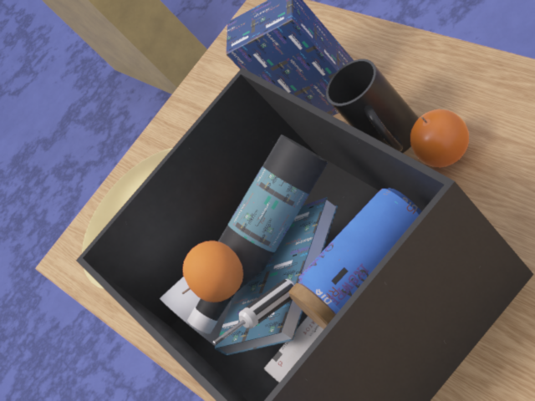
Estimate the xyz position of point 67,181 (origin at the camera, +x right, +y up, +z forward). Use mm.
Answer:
(-526, 49, 3207)

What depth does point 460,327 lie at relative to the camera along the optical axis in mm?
1210

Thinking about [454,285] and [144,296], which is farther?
[144,296]

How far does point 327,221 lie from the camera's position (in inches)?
52.62

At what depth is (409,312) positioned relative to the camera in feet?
3.821

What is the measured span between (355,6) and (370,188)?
1.514 m

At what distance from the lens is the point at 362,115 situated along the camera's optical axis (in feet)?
4.625

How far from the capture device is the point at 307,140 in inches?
59.39

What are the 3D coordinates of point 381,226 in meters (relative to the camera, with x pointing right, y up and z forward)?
(0.115, -0.026, 1.226)

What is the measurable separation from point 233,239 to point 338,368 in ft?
0.788

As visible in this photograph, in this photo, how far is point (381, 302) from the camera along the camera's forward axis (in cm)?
114.1

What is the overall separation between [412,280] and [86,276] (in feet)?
2.191

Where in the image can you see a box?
[287,49]

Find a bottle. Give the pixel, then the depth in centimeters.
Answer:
(264, 217), 131.8 centimeters

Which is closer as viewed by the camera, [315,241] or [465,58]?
[315,241]

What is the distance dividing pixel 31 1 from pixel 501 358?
3.042m

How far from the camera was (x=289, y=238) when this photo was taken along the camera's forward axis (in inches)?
53.32

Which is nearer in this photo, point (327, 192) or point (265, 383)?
point (265, 383)

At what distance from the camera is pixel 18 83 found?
3685 millimetres
